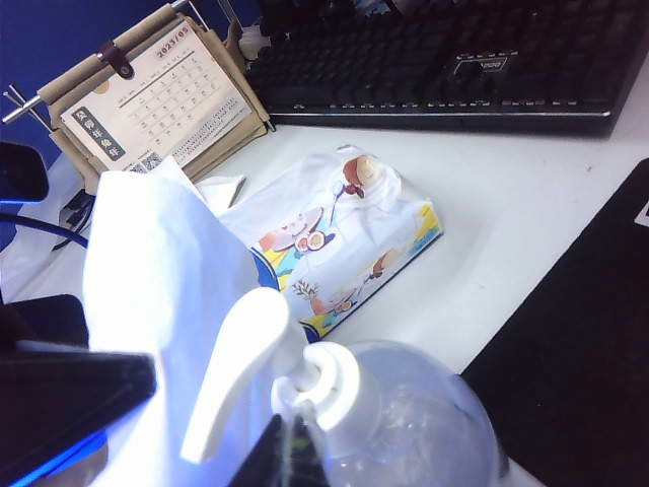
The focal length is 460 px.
How far from the camera would you say the white switch located at [244, 376] is? Measure in centimeters. Use a full sentence.
The range from the camera to the white switch located at [244, 376] is 10.3cm.
From this photo, how wide is the tissue dispenser located at [335, 238]? Measure in centimeters. Use a full sentence.
Edge to edge, the tissue dispenser located at [335, 238] spans 10.4cm.
nearer the camera? the black keyboard located at [436, 61] or the tissue dispenser located at [335, 238]
Use a full sentence.
Between the black keyboard located at [436, 61] and the tissue dispenser located at [335, 238], the one more in the foreground is the tissue dispenser.
Seen from the camera, which is farther off, the black mat located at [578, 355] or the desk calendar located at [153, 101]? Use a full sentence.
Of the black mat located at [578, 355] and the desk calendar located at [153, 101], the more distant from the viewpoint is the desk calendar.
